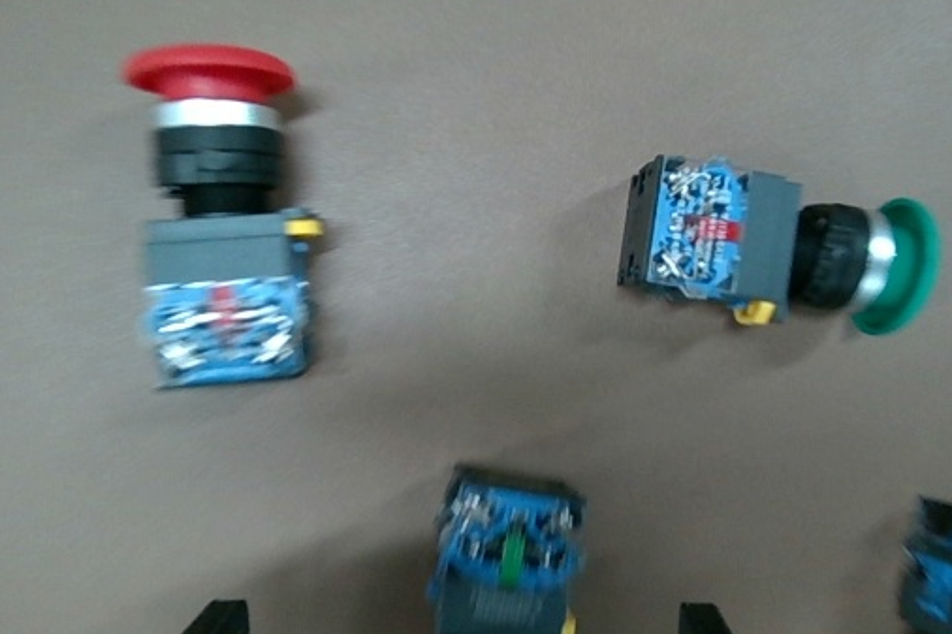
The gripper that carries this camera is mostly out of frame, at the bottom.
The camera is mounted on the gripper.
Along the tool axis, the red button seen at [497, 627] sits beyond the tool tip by 2.3 cm.
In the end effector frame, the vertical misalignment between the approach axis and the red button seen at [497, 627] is 1.4 cm down.
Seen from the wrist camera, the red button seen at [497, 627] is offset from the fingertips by 0.7 cm right.
